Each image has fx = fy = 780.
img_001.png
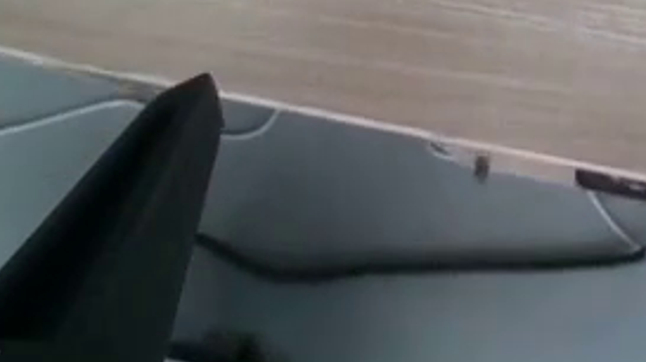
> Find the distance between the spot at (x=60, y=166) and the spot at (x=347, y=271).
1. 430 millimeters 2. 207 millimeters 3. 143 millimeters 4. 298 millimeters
1
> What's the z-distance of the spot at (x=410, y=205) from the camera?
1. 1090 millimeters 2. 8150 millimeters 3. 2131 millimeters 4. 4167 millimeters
1
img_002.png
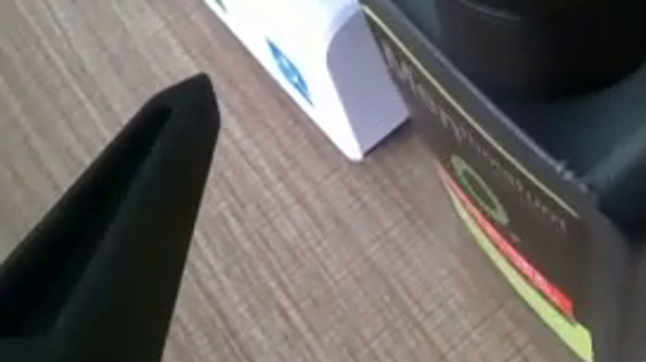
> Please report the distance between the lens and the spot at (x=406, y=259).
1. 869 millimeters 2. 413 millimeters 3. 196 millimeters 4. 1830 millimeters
3
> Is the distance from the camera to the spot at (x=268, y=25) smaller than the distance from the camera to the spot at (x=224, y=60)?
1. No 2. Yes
2
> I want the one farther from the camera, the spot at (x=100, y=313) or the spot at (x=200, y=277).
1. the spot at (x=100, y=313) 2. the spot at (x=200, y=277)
2
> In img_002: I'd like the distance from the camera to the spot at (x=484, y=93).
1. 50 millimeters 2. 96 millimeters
2
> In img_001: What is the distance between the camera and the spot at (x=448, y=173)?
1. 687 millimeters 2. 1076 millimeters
2
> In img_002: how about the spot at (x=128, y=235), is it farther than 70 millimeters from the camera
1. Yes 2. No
1
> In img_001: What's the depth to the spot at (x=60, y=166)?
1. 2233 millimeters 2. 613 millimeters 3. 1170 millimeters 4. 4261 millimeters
3
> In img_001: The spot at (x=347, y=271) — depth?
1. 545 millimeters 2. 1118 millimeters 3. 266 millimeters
2
